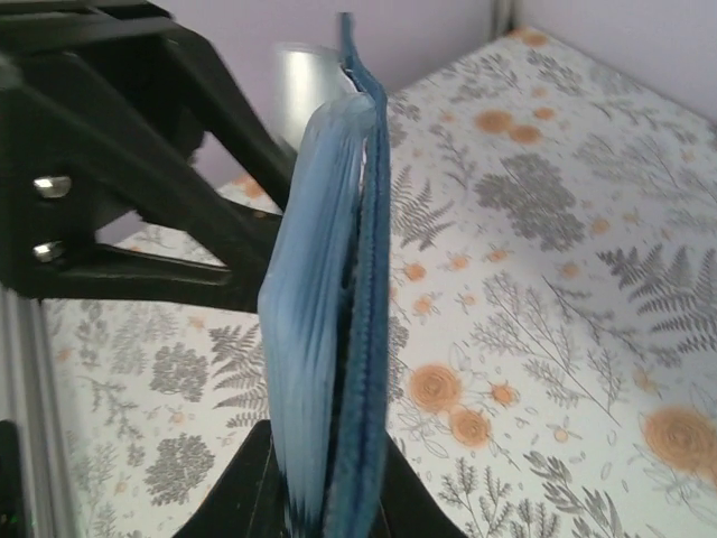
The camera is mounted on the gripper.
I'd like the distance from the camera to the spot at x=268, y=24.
About 20.4 in
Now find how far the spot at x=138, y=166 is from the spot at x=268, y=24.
About 18.9 in
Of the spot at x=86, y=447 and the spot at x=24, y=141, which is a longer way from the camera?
The spot at x=86, y=447
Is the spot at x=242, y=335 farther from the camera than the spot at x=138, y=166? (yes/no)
Yes
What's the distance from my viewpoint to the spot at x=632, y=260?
About 17.4 in
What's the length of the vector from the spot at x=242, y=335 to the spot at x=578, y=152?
About 15.4 in
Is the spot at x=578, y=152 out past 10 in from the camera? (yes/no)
Yes
